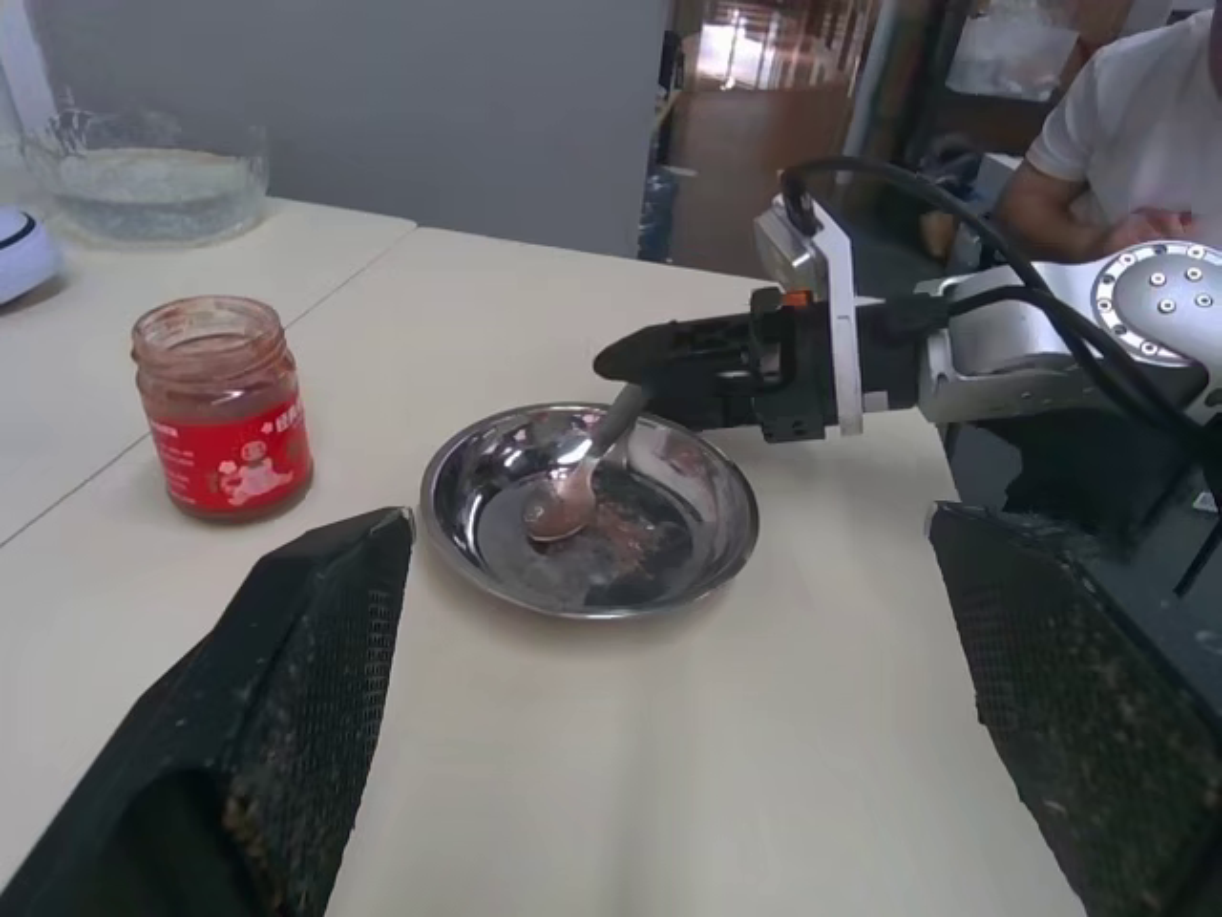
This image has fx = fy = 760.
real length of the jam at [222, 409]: 8.9 centimetres
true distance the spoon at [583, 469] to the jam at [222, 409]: 14.9 centimetres
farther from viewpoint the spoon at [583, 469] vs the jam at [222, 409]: the spoon
